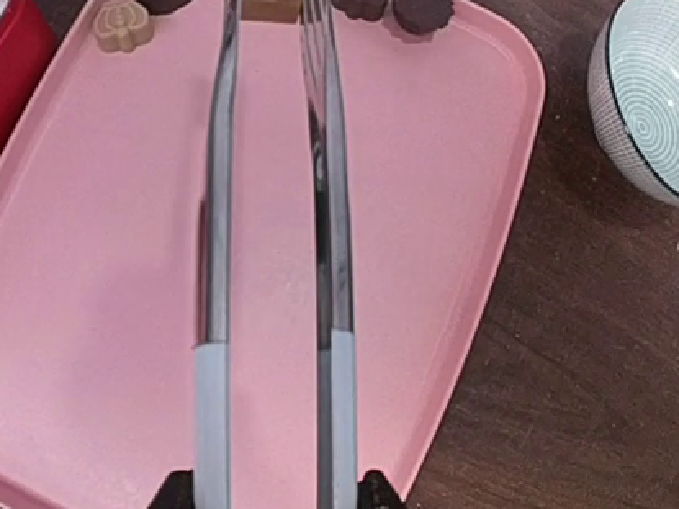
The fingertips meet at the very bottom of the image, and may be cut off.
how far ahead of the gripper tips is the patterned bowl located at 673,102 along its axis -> 0.188 m.
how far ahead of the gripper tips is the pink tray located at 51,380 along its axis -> 0.107 m.
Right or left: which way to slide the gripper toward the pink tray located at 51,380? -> Left.
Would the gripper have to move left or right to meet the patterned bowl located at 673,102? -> Right.
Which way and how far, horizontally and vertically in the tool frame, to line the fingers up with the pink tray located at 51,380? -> 0.096 m to the left and 0.074 m down.
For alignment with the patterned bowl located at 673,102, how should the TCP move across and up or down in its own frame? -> 0.224 m to the right and 0.035 m up.
